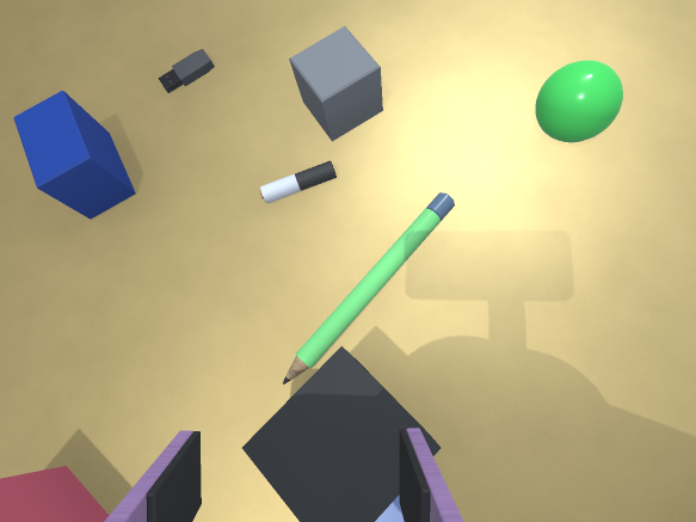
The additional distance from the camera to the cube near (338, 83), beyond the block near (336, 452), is 8.0 centimetres.
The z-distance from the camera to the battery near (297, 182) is 23.5 centimetres.
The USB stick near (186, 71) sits 27.5 centimetres from the camera.
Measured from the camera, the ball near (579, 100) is 20.1 centimetres away.
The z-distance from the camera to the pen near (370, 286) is 20.9 centimetres.
